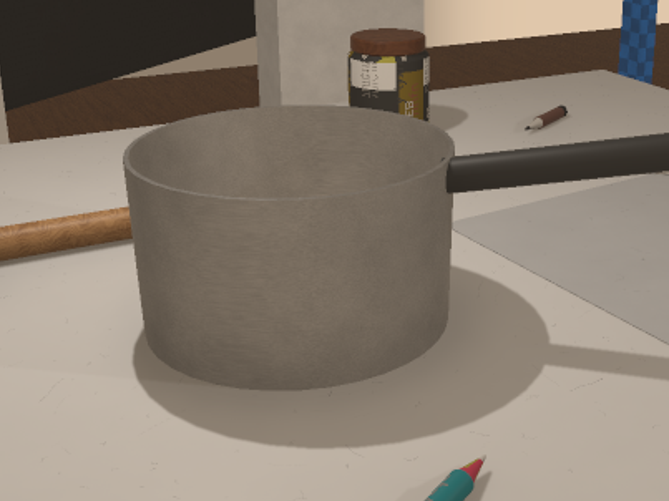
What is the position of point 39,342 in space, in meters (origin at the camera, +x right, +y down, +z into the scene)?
(-0.180, 0.056, 0.659)

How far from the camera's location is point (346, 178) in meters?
0.739

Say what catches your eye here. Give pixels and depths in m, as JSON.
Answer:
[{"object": "pot", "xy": [327, 254], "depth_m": 0.559}, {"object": "jar", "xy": [389, 72], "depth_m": 0.997}]

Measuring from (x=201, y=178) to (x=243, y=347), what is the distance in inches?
6.84

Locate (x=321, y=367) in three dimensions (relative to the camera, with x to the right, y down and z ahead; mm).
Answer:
(-7, 65, 587)

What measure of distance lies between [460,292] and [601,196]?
0.235 m

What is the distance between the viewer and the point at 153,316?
0.622m

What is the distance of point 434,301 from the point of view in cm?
62.1

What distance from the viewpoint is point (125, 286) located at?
0.732 m

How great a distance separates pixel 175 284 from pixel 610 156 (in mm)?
255

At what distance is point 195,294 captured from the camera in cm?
58.3

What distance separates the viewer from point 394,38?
100.4 cm

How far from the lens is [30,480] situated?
52.4 centimetres

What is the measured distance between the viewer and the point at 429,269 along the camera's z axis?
23.84 inches

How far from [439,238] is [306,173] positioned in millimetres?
165
